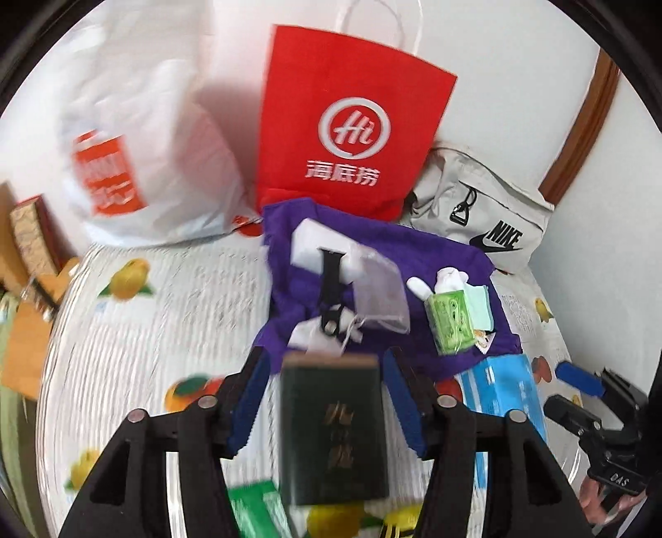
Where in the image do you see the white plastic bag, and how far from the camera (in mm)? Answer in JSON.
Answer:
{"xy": [136, 165], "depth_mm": 164}

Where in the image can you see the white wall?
(496,82)

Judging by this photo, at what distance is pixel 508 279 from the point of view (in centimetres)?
43.0

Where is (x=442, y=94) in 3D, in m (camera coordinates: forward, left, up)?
(0.224, -0.144, 0.240)

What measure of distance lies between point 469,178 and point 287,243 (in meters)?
0.299

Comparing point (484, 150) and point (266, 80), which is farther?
point (484, 150)

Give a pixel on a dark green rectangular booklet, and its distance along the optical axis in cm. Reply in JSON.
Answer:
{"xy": [334, 430], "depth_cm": 15.9}

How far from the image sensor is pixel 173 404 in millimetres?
190

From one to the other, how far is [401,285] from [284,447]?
0.239m

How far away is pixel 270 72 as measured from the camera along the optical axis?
0.193 m

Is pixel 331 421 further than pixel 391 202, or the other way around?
pixel 391 202

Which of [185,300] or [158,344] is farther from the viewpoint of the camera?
[185,300]

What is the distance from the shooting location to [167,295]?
252 millimetres

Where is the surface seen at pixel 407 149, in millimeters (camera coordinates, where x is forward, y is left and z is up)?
(291, -108, 184)

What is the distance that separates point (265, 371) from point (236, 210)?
0.921 ft

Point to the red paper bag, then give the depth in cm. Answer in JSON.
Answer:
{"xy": [351, 124], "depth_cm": 25.6}

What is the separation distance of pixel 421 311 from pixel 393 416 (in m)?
0.139

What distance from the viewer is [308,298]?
27.7 centimetres

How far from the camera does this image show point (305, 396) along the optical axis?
6.72 inches

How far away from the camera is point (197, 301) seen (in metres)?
0.258

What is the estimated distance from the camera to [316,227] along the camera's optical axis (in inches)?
10.99
